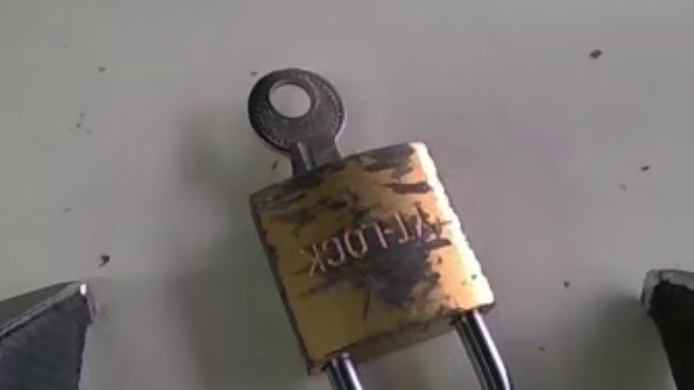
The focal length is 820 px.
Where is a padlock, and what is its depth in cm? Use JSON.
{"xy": [370, 254], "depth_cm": 9.7}
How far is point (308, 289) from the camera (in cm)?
9.7
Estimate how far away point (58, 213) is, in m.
0.11
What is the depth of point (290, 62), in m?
0.12
